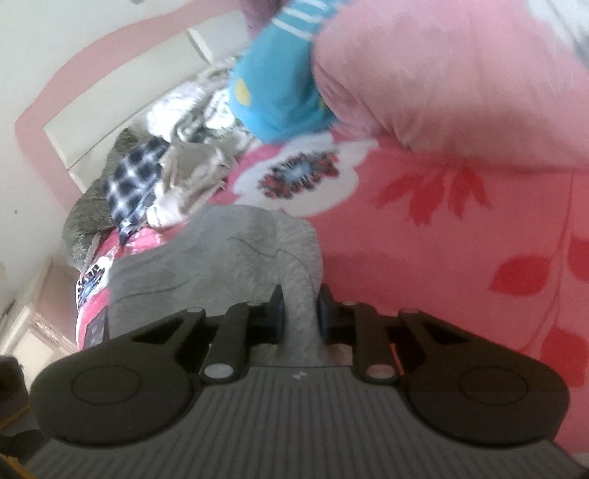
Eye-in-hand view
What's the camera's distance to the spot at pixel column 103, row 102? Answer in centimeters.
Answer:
67.4cm
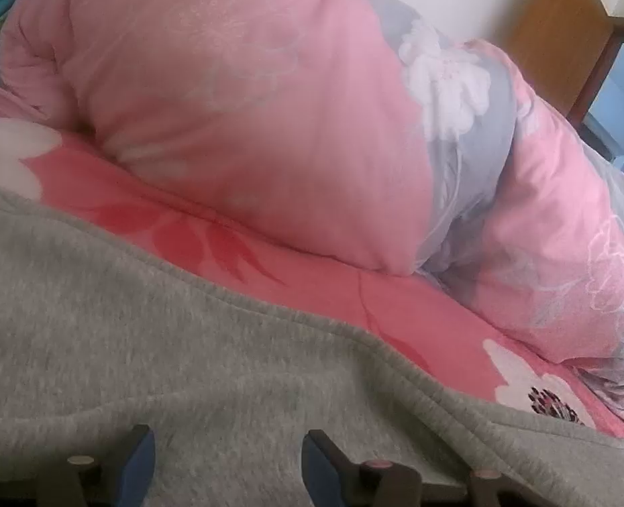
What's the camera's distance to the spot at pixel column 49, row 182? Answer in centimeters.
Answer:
28.7cm
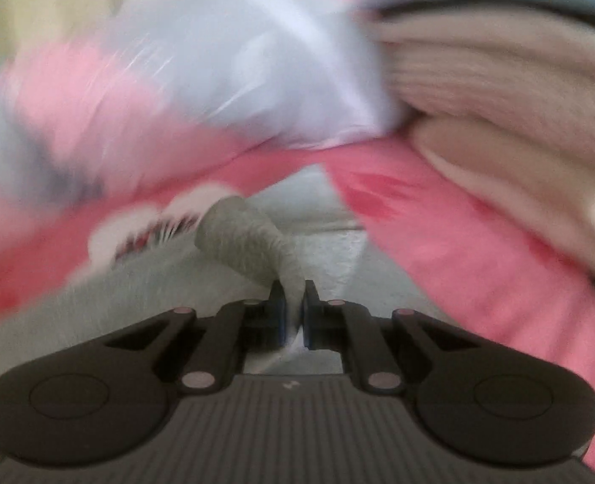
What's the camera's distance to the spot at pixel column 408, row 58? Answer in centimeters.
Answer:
26.9cm
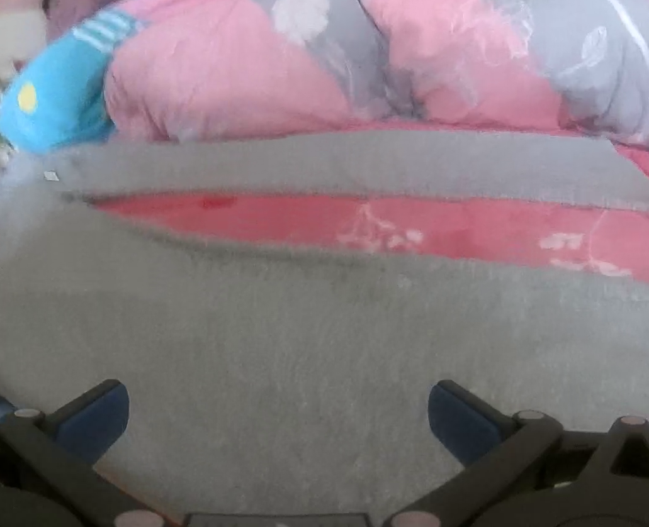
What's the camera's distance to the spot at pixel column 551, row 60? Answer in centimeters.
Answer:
50.9cm
